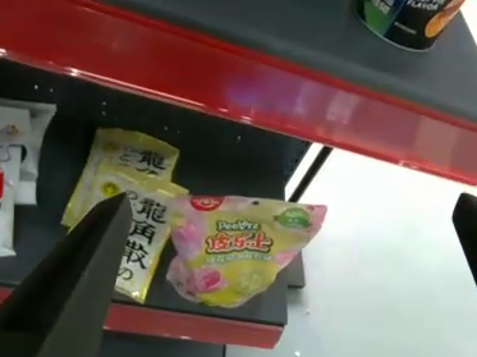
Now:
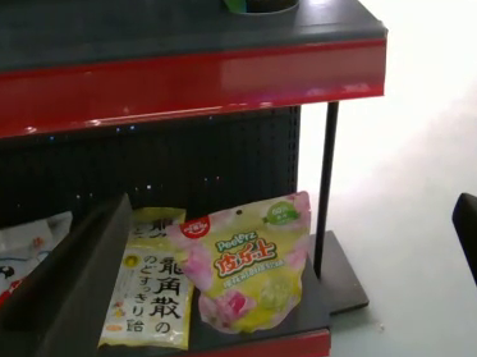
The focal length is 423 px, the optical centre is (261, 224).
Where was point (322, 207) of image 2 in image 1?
[301, 188]
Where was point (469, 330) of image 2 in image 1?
[378, 341]
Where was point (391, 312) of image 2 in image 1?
[319, 303]
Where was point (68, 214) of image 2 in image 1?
[52, 107]
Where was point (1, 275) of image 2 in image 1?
out of view
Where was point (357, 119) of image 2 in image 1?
hidden
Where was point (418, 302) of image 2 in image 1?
[345, 301]
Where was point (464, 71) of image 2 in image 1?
hidden
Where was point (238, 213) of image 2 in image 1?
[254, 203]
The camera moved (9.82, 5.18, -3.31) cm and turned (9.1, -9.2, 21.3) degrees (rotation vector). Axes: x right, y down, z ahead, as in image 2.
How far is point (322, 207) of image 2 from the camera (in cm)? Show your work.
In image 1: (301, 188)
Lens distortion: small
With the camera's turn undone = (301, 188) rotated by (-9.1, 9.2, -21.3) degrees = (366, 229)
Disparity in x = 366 − 322 = 44 px
Pixels from centre = 366 − 261 = 105 px
Depth = (focal length × move right − pixels from centre × move ahead) / disparity = (423 × 9.82 − 105 × (-3.31)) / 44 = (4153.86 − (-347.55)) / 44 = 4501.41 / 44 = 102.3 cm
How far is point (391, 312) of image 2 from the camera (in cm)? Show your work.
In image 1: (319, 303)
Lens distortion: small
With the camera's turn undone = (319, 303) rotated by (-9.1, 9.2, -21.3) degrees = (433, 336)
Disparity in x = 433 − 391 = 42 px
Pixels from centre = 433 − 261 = 172 px
Depth = (focal length × move right − pixels from centre × move ahead) / disparity = (423 × 9.82 − 172 × (-3.31)) / 42 = (4153.86 − (-569.32)) / 42 = 4723.18 / 42 = 112.5 cm
